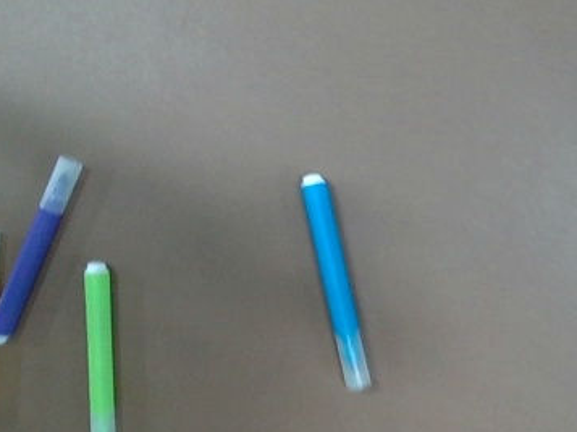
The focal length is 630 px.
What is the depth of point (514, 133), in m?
0.372
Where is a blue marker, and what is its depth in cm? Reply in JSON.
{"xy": [314, 186], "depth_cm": 37.8}
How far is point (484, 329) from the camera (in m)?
0.380
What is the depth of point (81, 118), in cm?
40.7
